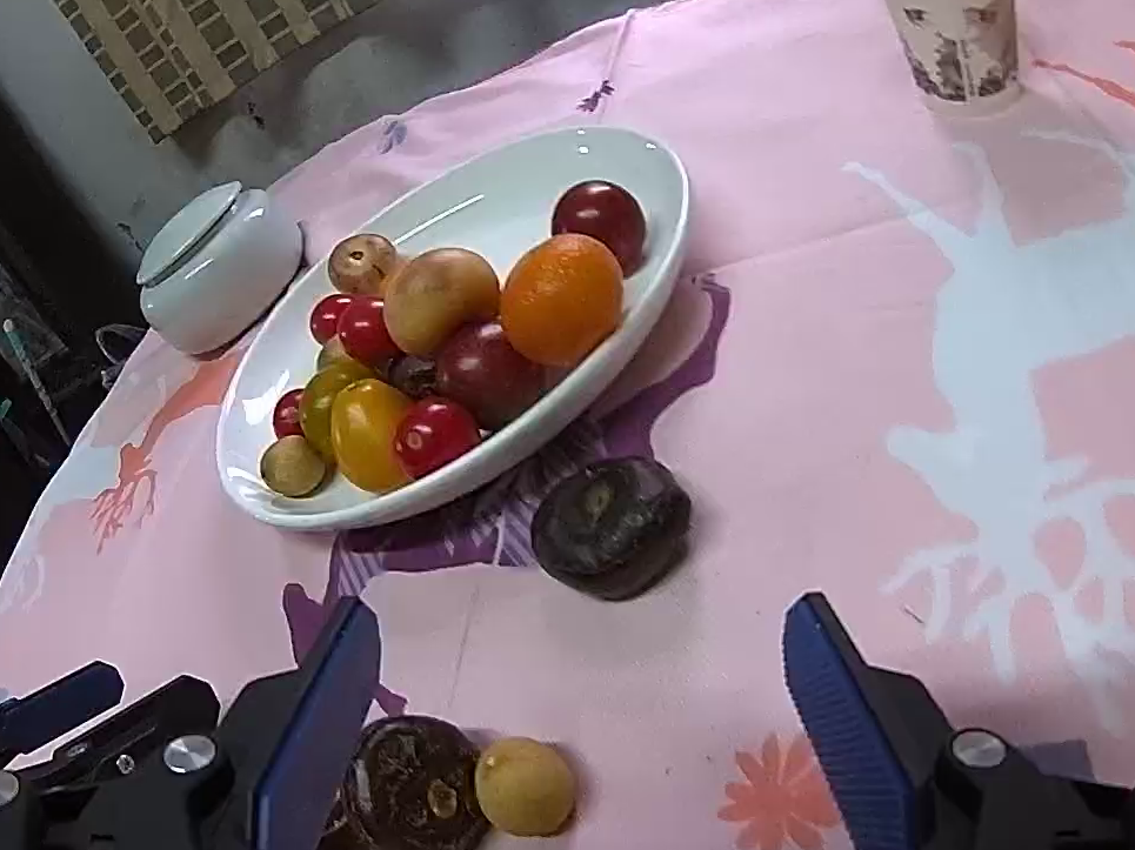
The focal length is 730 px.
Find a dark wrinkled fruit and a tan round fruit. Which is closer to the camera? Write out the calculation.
Dark wrinkled fruit: pixel (611, 528), depth: about 20.2 cm
Tan round fruit: pixel (440, 299), depth: about 25.1 cm
Compare the depths: 20.2 < 25.1
Answer: dark wrinkled fruit
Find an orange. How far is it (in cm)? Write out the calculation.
Position in the image: (563, 299)
Opposite edges: (512, 344), (612, 255)
Apparent span = sqrt((612 - 512)^2 + (344 - 255)^2) = 134 px
Actual span: about 4.4 cm
Depth = focal length * actual span / apparent span = 730 * 4.4 / 134 = 24.0 cm
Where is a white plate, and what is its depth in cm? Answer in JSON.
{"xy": [675, 208], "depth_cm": 28.5}
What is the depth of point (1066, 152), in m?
0.231
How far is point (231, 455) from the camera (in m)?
0.313
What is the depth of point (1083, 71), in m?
0.255
